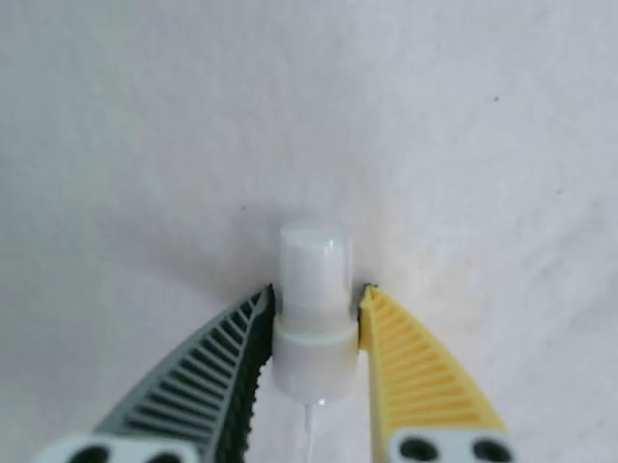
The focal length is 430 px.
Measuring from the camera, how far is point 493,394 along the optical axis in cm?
15.3

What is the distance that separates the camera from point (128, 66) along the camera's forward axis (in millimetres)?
122

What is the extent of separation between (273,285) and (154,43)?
79 millimetres

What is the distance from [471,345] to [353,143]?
7.9cm

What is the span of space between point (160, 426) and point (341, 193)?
0.262 ft

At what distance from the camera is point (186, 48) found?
120 mm

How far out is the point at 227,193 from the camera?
0.433 ft

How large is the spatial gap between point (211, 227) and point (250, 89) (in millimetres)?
43

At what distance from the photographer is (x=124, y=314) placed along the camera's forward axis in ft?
0.479

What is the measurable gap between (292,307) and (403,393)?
40 mm

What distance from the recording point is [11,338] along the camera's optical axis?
5.90 inches

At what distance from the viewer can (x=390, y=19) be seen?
0.116 m

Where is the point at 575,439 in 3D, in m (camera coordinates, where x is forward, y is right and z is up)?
(0.159, 0.097, -0.076)

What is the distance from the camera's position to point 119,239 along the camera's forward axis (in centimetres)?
13.7

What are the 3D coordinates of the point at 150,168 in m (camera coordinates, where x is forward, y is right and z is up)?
(0.130, -0.048, 0.019)

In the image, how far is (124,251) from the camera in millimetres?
139

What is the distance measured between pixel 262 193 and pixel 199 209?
2.0cm

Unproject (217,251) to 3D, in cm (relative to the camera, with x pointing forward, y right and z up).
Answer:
(13.8, -3.0, -0.6)
